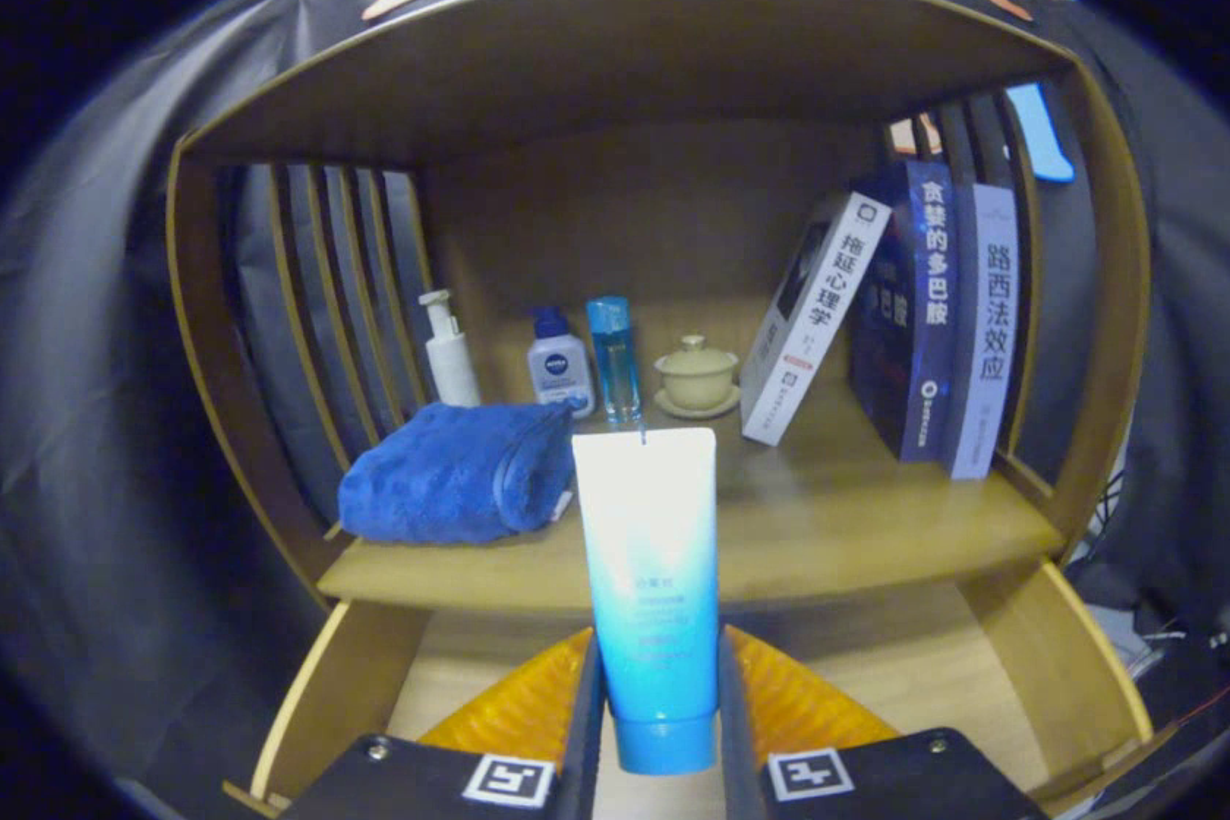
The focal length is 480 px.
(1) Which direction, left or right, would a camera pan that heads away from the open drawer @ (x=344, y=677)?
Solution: right
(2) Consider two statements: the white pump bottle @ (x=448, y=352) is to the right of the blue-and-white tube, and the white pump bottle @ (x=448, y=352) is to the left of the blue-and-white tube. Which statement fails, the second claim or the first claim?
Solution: the first claim
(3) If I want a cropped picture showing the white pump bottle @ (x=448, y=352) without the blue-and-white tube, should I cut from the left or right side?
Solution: right
